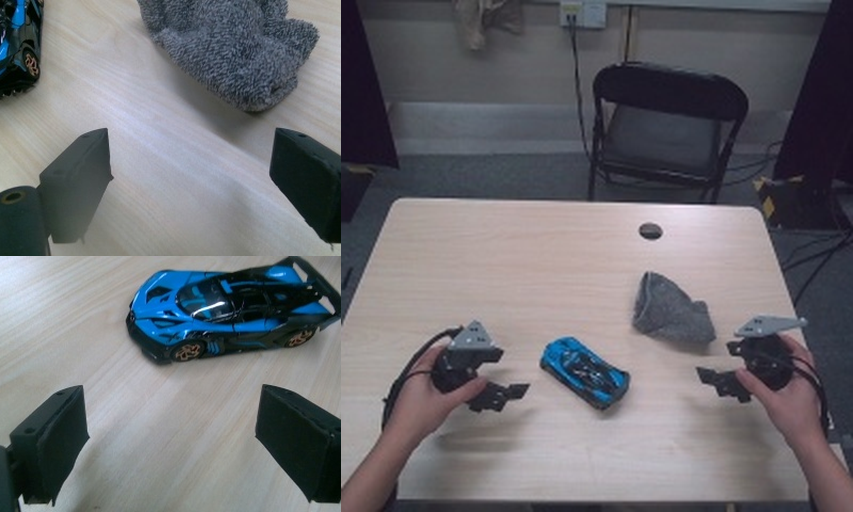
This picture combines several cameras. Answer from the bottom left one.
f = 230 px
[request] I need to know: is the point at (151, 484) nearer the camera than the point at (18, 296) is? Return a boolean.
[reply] True
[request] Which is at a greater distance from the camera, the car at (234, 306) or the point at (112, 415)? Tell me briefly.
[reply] Farther: the car at (234, 306)
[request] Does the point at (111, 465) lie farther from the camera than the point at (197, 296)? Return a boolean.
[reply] False
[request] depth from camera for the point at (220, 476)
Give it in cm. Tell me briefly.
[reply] 13.0 centimeters or so.
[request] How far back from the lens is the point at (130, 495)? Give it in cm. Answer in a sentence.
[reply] Its depth is about 11.5 centimeters.
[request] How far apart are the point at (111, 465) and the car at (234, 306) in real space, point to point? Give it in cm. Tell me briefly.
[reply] About 12.2 centimeters, straight-line.
